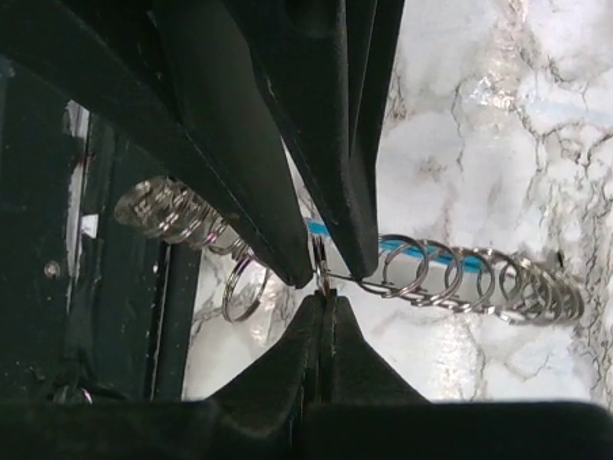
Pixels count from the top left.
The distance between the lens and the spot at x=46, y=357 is 40 cm.
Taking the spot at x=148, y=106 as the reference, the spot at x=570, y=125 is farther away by 22 cm.
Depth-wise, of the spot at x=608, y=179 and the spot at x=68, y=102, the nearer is the spot at x=608, y=179.
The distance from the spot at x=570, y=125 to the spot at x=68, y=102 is 33 cm.
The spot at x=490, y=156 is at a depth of 33 cm.
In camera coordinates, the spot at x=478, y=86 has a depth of 32 cm.
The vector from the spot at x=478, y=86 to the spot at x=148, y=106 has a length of 27 cm.
